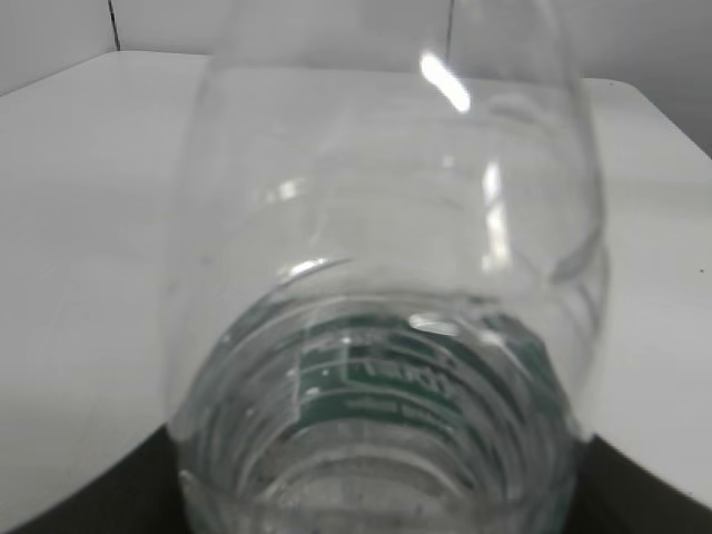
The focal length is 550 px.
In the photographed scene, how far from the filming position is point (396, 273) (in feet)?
0.924

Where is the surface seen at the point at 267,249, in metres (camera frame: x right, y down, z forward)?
(-0.049, 0.000, 0.302)

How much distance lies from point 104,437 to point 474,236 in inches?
8.35

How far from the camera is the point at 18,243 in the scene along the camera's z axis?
11.81 inches

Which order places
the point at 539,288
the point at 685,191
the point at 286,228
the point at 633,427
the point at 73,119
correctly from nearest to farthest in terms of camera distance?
the point at 633,427 → the point at 539,288 → the point at 286,228 → the point at 685,191 → the point at 73,119

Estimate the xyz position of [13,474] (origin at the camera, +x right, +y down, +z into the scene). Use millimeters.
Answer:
(-111, 73, 179)

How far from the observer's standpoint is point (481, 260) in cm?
29.4

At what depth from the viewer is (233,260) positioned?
0.958ft

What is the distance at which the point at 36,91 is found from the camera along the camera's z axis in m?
0.532

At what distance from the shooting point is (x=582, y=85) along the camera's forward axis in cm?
60.2

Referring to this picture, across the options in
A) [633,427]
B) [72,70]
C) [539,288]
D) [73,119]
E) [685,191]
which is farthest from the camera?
[72,70]

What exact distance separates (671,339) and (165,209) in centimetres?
28.6

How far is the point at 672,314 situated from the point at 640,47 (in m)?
0.471

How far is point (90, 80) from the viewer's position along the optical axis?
0.574 m

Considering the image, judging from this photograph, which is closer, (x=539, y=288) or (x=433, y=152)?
(x=539, y=288)

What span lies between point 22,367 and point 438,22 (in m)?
0.549

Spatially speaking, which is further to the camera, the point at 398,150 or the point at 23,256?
the point at 398,150

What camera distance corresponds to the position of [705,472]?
188mm

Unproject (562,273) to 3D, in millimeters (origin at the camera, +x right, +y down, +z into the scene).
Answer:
(107, 13, 285)

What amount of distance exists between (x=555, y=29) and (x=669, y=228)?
376 mm

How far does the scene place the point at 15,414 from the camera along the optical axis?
20.1 centimetres

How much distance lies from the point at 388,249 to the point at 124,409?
15.4 centimetres

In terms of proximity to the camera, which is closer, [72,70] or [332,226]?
[332,226]
